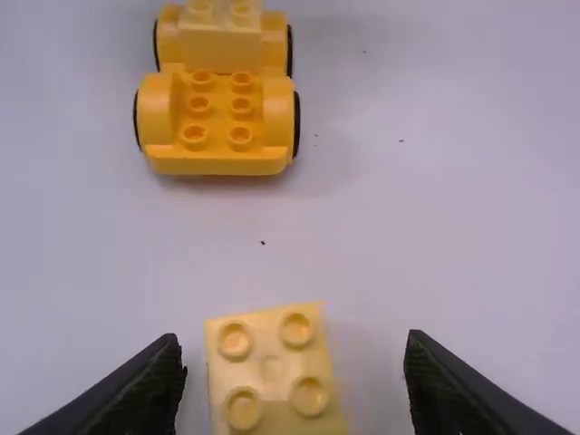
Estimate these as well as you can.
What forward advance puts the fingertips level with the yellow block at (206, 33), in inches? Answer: Measured along the approach axis, the fingertips are short of the yellow block at (206, 33) by 3.4 in.
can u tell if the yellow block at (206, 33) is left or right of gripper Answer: From the hand's current position, the yellow block at (206, 33) is to the left.
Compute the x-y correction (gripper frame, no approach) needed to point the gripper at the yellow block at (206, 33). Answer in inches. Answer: The alignment correction needed for the yellow block at (206, 33) in gripper coordinates is 1.3 in left and 3.1 in up.
